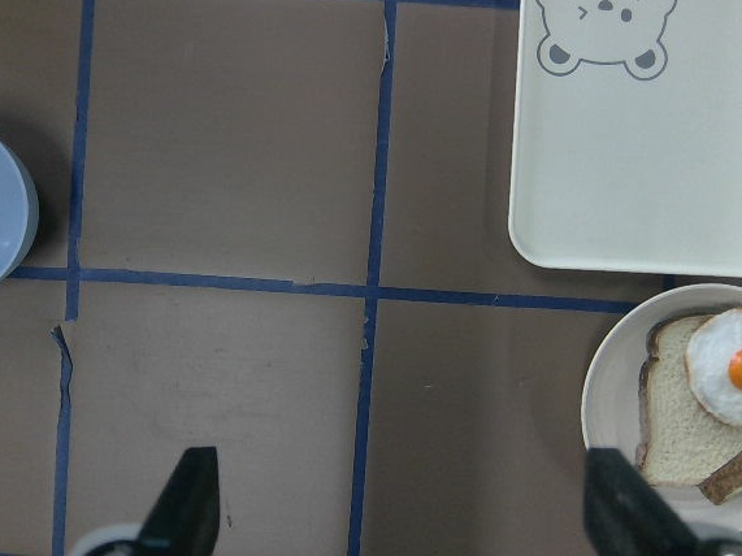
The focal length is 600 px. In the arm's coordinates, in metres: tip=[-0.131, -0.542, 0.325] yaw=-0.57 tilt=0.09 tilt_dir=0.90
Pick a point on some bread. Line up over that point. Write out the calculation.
Bread: at (686, 444)
Going straight down, the gripper lands at: (363, 310)
Offset right in the image ≈ 0.254 m
Offset up in the image ≈ -0.107 m
Image right, in the arm's axes = (cos(yaw), sin(yaw)) = (cos(-0.57), sin(-0.57)) = (0.842, -0.540)
Image up, in the arm's axes = (-sin(yaw), cos(yaw)) = (0.540, 0.842)
Move = offset right · image right + offset up · image up = 0.254 · (0.842, -0.540) + (-0.107) · (0.540, 0.842) = (0.156, -0.227) m
Goal = tip + move = (-0.131, -0.542) + (0.156, -0.227) = (0.025, -0.769) m
Distance to move = √(0.156² + (-0.227)²) = 0.275 m
Lined up already (within 0.02 m)? 0.275 ≥ 0.02, so no
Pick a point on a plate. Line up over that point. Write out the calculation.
Plate: at (611, 383)
Going straight down, the gripper lands at: (363, 310)
Offset right in the image ≈ 0.199 m
Offset up in the image ≈ -0.061 m
Image right, in the arm's axes = (cos(yaw), sin(yaw)) = (cos(-0.57), sin(-0.57)) = (0.842, -0.540)
Image up, in the arm's axes = (-sin(yaw), cos(yaw)) = (0.540, 0.842)
Move = offset right · image right + offset up · image up = 0.199 · (0.842, -0.540) + (-0.061) · (0.540, 0.842) = (0.135, -0.159) m
Goal = tip + move = (-0.131, -0.542) + (0.135, -0.159) = (0.004, -0.701) m
Distance to move = √(0.135² + (-0.159)²) = 0.209 m
Lined up already (within 0.02 m)? 0.209 ≥ 0.02, so no
